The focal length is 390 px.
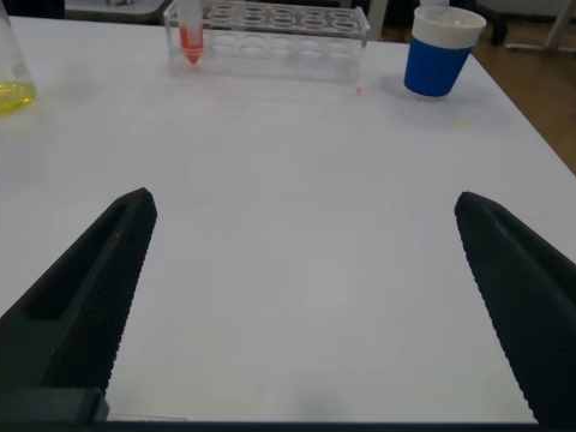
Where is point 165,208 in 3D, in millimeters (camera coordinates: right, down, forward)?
(-103, -7, 324)

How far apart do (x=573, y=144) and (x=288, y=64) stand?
191.8 cm

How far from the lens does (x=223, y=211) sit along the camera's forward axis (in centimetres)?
32.6

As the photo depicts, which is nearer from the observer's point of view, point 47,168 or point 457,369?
point 457,369

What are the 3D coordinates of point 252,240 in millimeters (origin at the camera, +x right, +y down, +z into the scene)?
(-28, 19, 306)

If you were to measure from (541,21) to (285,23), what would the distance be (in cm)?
376.3

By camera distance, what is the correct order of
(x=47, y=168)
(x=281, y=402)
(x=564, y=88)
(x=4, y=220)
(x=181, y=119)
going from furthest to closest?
(x=564, y=88) → (x=181, y=119) → (x=47, y=168) → (x=4, y=220) → (x=281, y=402)

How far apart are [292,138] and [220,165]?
8.7cm

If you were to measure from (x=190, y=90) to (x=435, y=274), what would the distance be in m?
0.351

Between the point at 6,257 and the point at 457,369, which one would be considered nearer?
the point at 457,369

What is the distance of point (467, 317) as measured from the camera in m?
0.271

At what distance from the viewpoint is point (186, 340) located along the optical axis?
242mm

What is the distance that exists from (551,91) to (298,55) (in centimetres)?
240.7

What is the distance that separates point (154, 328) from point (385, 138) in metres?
0.306

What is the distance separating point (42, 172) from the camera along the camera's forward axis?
13.56 inches

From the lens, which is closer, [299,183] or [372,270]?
[372,270]

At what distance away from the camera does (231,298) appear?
26.7 centimetres

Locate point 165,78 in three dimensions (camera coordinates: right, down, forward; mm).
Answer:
(-157, -175, 492)

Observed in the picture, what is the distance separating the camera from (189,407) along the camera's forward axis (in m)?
0.214

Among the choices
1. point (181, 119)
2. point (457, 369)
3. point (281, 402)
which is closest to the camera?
point (281, 402)

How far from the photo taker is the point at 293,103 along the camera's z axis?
1.531 feet

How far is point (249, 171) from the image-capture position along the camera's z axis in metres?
0.369

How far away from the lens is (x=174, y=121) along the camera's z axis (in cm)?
42.0
